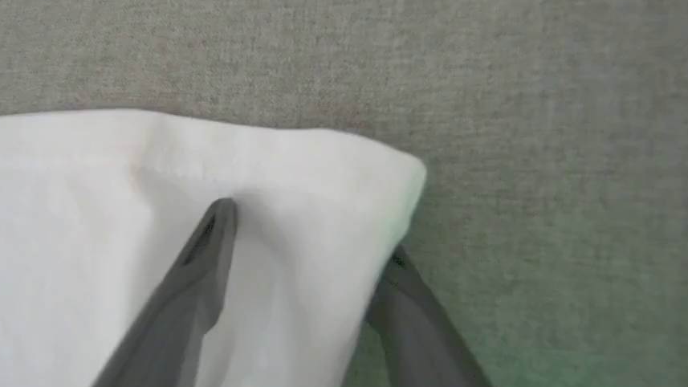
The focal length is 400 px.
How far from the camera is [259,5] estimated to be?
11.0cm

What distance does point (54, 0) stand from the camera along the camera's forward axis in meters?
0.125

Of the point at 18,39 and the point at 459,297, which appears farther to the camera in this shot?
the point at 18,39

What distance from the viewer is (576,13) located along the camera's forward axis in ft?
0.305

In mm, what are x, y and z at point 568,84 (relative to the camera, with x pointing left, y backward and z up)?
(-50, -92, 25)

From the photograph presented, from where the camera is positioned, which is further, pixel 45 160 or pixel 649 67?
pixel 45 160

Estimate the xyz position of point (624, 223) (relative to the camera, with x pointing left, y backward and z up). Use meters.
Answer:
(-0.058, -0.090, -0.006)

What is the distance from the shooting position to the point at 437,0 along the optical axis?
9.9cm

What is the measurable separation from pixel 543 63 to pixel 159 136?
0.331ft

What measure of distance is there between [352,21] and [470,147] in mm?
45

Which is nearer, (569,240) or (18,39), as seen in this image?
(569,240)

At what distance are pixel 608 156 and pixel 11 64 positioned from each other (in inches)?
7.44

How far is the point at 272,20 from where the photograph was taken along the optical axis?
0.109m

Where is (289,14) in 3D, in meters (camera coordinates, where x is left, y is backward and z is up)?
(0.015, -0.108, 0.051)

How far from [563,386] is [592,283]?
2.3cm

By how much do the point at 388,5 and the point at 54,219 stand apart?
4.85 inches

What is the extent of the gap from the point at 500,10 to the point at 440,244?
58 mm

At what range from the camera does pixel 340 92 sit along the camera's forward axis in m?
0.103

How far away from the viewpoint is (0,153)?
126 millimetres

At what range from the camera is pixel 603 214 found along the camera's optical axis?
9.1cm

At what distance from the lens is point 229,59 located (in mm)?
110
